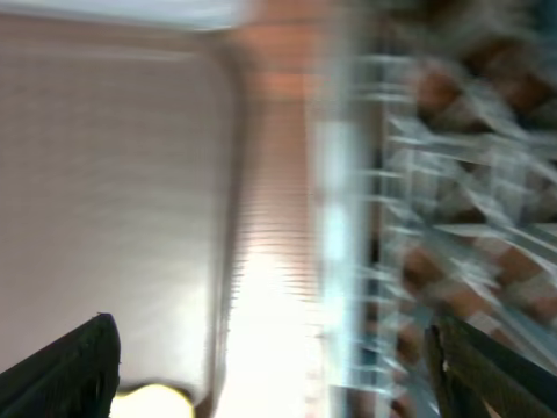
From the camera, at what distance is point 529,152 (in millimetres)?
225

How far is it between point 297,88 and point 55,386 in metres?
0.217

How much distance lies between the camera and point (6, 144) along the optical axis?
0.265 m

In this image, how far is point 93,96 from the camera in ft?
0.829

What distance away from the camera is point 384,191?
244 millimetres

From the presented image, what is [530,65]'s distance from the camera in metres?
0.221

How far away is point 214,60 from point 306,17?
0.211 ft

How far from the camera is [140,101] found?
251 millimetres

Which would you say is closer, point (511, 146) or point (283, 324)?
point (511, 146)

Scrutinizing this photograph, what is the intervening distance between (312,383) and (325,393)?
1.1cm

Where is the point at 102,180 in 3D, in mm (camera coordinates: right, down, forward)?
(-126, -20, 264)

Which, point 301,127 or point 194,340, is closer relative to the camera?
point 301,127

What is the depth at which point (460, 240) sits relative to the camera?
0.812ft

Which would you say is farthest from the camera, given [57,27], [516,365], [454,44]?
[57,27]

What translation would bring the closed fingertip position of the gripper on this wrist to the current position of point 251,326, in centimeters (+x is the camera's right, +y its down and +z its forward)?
(-1.7, 5.3, 18.4)

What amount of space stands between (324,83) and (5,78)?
22.2cm

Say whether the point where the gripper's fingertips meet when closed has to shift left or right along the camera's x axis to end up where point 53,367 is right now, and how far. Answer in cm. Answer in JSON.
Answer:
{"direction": "left", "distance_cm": 3.4}

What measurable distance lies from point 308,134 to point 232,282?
0.117 meters

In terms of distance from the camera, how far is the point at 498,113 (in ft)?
0.740

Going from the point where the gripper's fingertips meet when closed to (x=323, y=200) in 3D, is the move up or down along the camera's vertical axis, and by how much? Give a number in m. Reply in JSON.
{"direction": "up", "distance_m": 0.040}

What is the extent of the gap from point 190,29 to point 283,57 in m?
0.062

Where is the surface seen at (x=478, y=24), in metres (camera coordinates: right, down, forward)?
(0.116, -0.107, 0.220)

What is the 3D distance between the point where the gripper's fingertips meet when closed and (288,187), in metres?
0.169

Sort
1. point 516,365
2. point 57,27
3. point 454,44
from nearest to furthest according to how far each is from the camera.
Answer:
point 516,365 < point 454,44 < point 57,27

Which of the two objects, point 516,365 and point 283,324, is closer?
point 516,365

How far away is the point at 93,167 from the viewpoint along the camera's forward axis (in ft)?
0.863

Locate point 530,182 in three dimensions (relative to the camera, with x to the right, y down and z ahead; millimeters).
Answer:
(150, -16, 228)
